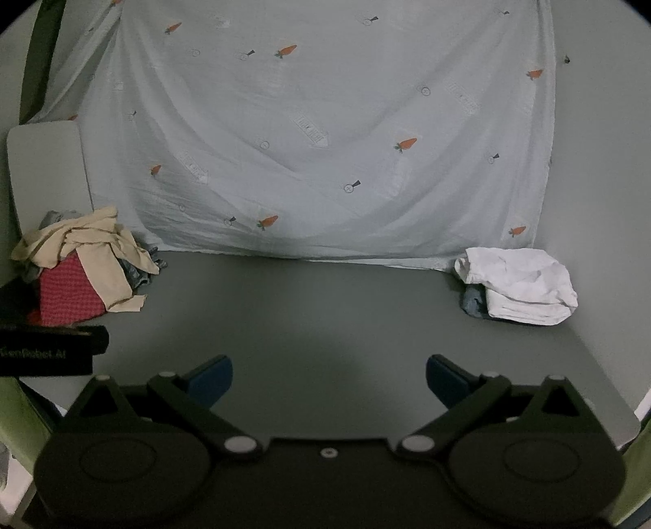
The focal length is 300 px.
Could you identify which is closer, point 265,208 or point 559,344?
point 559,344

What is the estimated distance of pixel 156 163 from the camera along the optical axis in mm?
850

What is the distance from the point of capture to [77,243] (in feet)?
2.037

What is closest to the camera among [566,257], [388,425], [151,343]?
[388,425]

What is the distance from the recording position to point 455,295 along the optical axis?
0.866 meters

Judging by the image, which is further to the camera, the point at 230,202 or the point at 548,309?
the point at 230,202

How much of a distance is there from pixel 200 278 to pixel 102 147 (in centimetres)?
68.0

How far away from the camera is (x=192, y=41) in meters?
0.671

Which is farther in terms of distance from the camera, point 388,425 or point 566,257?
point 566,257

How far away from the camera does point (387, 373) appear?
572 mm

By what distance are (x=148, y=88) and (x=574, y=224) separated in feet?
4.723

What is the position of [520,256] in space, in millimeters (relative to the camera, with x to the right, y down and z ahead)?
(598, -62, 825)

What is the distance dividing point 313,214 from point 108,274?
64.0 cm

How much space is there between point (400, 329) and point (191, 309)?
1.749 feet

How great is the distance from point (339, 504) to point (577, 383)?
776mm

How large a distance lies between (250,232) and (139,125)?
0.574m

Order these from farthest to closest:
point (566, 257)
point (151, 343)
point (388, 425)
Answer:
1. point (566, 257)
2. point (151, 343)
3. point (388, 425)

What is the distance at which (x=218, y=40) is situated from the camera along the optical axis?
67.5 cm

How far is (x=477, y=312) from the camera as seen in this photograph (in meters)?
0.756

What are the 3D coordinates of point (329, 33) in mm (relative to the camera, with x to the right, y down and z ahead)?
(-9, -707, 670)

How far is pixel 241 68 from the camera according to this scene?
0.724 meters

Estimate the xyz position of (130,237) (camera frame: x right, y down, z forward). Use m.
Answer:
(-0.619, -0.117, 0.768)

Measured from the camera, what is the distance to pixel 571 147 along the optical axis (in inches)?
25.68
